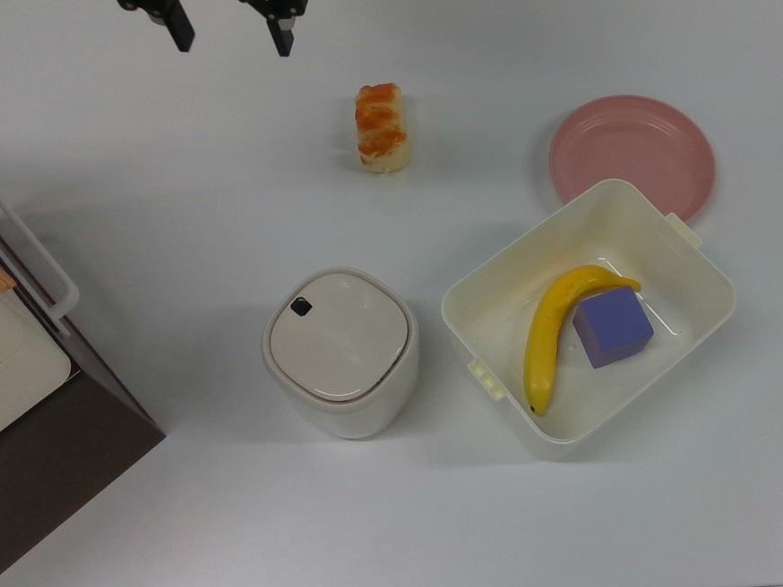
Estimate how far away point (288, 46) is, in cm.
61.5
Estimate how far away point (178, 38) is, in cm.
61.5
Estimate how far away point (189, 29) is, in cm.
62.9
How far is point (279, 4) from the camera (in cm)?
57.8
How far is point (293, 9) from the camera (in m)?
0.572
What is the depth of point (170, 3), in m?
0.599
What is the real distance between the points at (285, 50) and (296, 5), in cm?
5.3
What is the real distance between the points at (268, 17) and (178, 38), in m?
0.084
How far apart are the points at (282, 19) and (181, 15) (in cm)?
8.8
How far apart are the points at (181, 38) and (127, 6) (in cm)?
4.4
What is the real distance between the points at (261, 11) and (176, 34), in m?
0.081
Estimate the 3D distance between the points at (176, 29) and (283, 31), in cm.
8.4
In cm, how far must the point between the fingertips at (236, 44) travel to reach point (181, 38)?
4.1
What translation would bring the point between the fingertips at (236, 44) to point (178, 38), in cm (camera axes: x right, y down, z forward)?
-4.0, -0.1, -1.5
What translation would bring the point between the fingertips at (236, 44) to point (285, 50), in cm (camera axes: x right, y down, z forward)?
4.2, 0.9, -1.4
